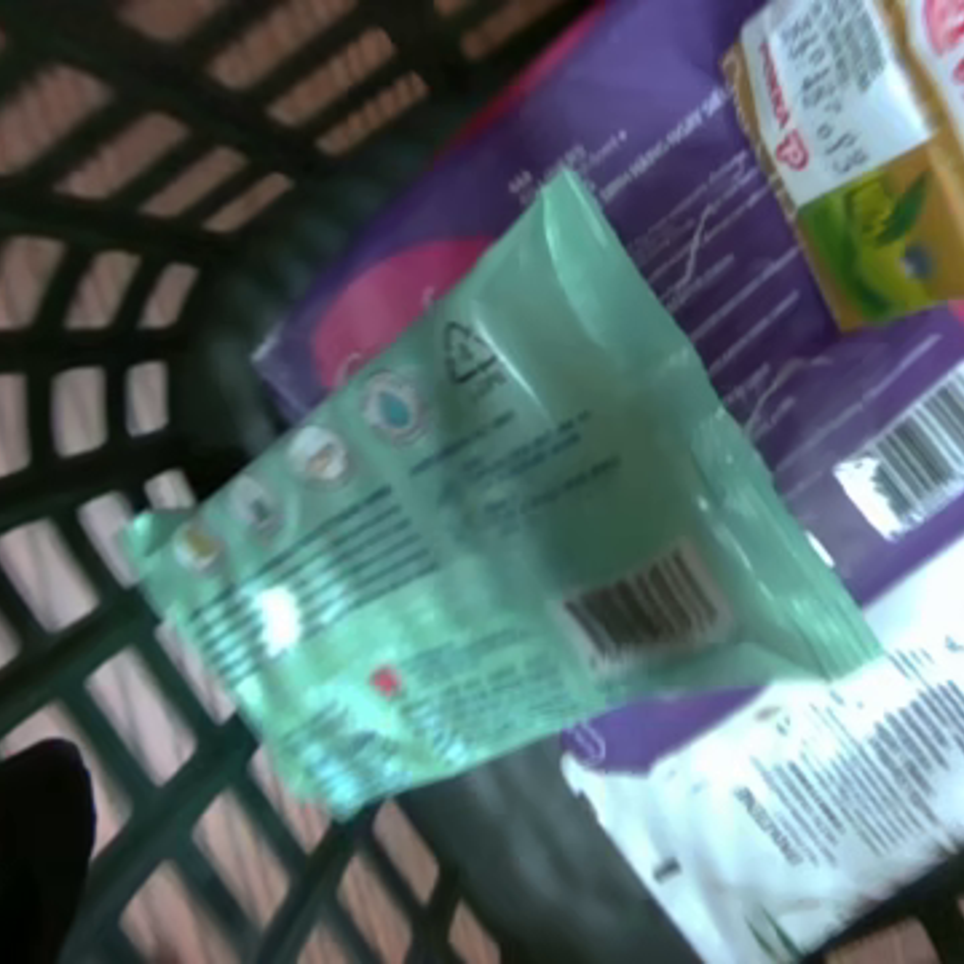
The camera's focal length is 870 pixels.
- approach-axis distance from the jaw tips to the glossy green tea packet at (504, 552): 61mm
